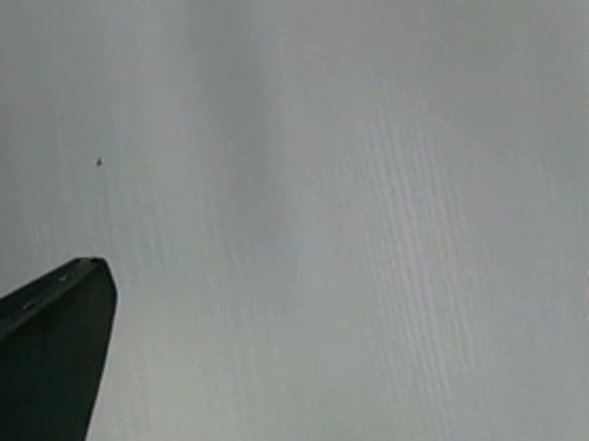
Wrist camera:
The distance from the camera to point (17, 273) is 0.328 metres.
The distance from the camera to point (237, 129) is 0.348 metres.
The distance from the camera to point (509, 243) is 0.386 metres.
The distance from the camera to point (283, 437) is 0.361 metres.
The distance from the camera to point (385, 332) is 0.371 metres.
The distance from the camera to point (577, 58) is 0.392 metres.
